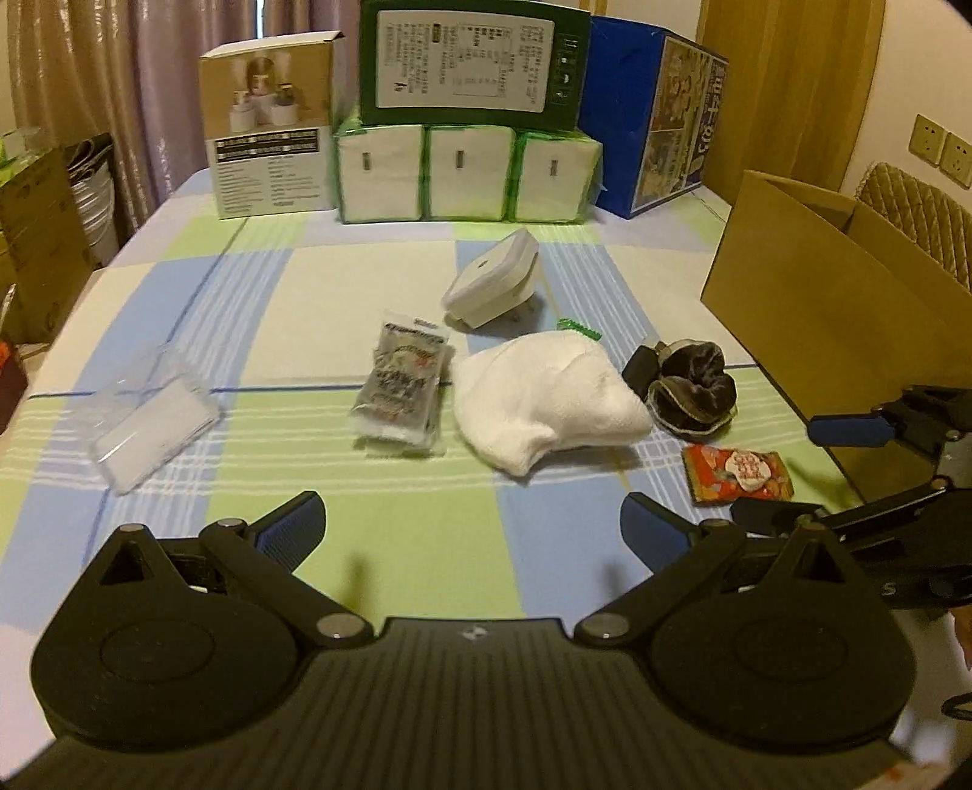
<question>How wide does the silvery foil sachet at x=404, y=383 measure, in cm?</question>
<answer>3.9 centimeters</answer>
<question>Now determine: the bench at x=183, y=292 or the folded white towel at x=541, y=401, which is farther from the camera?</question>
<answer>the bench</answer>
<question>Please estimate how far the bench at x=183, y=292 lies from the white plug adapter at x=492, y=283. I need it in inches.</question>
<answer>10.2 inches</answer>
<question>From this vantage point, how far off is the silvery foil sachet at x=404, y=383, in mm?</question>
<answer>240 millimeters</answer>
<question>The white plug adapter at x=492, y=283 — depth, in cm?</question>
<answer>26.9 centimeters</answer>
